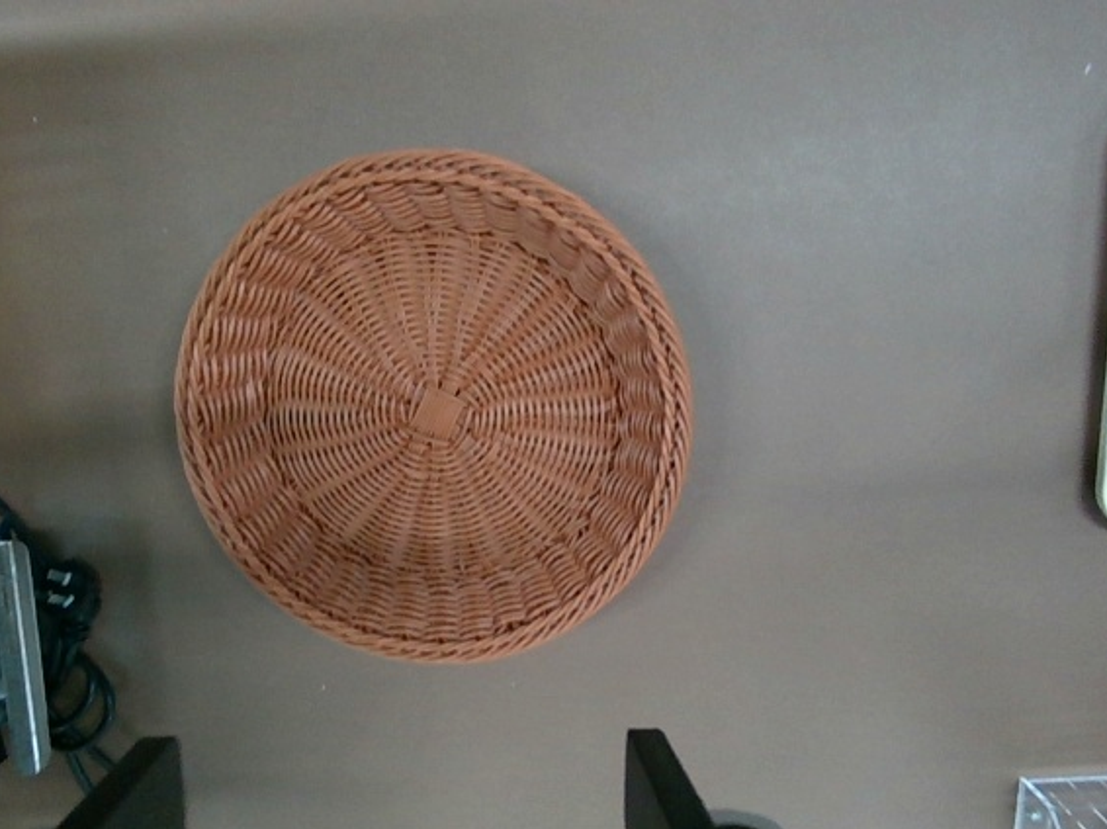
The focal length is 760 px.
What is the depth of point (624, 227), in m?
0.451
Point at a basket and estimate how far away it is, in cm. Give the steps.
Location: (435, 409)
Edge pixels: (177, 405), (689, 405)
Span in pixels = 689 - 177 = 512 px
Physical span ~ 28.8 cm
Distance = focal length * physical span / span in pixels = 760 * 28.8 / 512 = 42.8 cm
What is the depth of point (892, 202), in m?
0.443
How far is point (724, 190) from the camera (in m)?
0.444
